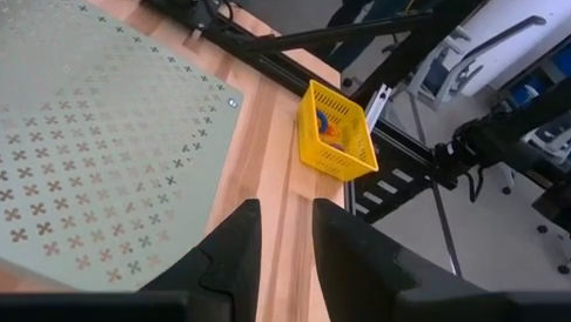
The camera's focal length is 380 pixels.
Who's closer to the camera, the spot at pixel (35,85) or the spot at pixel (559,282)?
the spot at pixel (35,85)
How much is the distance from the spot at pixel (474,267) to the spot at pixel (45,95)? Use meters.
2.714 m
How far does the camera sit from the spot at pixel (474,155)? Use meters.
0.762 m
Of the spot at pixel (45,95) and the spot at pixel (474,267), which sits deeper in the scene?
the spot at pixel (474,267)
